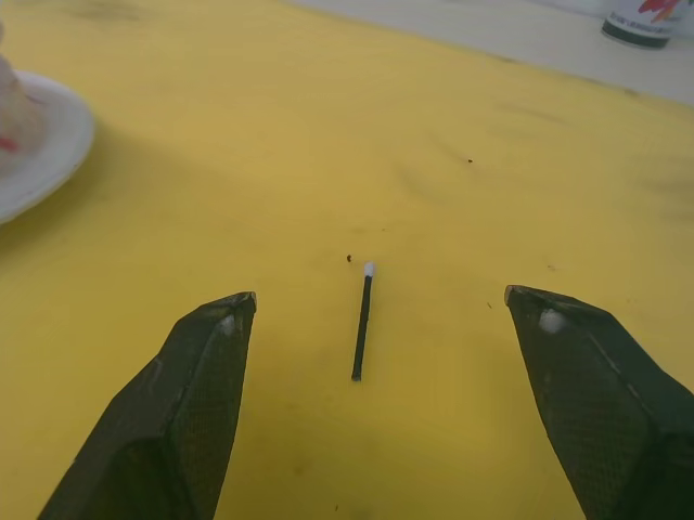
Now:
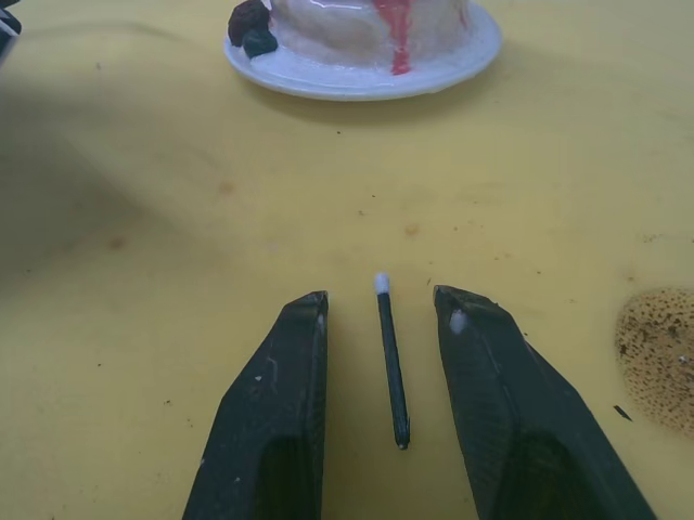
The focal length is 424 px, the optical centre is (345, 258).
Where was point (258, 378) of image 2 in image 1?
on the gripper
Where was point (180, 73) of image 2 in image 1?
out of view
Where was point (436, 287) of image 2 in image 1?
moved
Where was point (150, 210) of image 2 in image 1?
out of view
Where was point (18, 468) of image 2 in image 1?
out of view
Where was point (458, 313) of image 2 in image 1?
on the gripper
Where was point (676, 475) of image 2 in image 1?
out of view
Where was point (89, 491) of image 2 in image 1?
out of view
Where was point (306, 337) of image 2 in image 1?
on the gripper
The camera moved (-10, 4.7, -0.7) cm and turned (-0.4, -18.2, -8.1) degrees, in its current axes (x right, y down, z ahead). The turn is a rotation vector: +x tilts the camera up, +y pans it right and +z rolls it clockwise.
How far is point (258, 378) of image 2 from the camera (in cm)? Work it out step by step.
In image 1: it moves with the camera, so can't triangulate
Depth by eye ≈ 6.7 cm
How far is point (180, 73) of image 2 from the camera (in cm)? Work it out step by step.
In image 1: out of view, so can't triangulate
Depth by eye ≈ 19.1 cm
